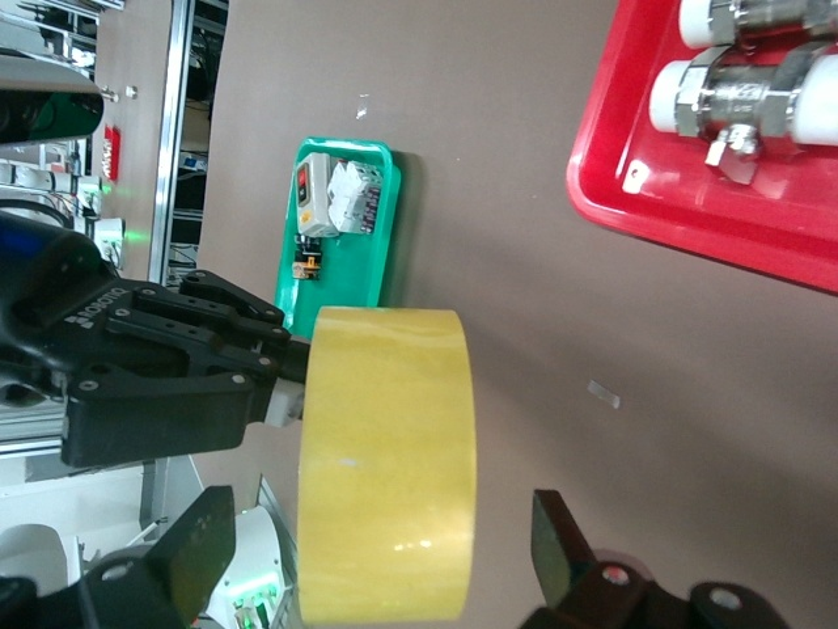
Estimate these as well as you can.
(1) Sideways adjustment for the red tray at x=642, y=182? Use cm.
Solution: 16.7 cm to the right
(2) What advance is still needed to bring the fingertips level with the red tray? Use cm.
Solution: Around 20.4 cm
(3) you're the gripper. is the tape roll at x=388, y=455 less than 4 cm from your fingertips? Write 1 for yes and 0 for no.
Solution: 1
